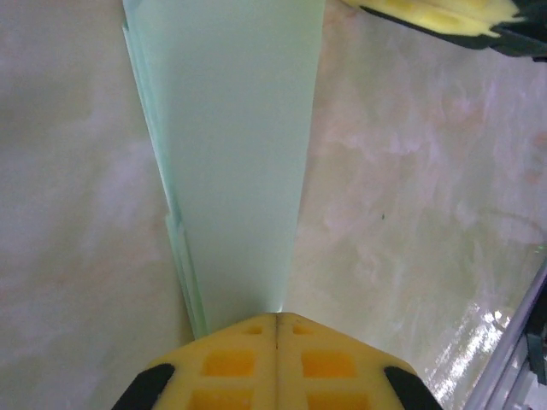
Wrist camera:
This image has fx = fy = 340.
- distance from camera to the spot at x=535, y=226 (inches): 9.9
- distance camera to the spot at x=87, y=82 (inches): 2.6
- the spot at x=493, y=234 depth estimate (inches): 8.0
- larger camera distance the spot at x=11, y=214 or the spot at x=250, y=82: spot at x=250, y=82
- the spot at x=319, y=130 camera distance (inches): 4.1
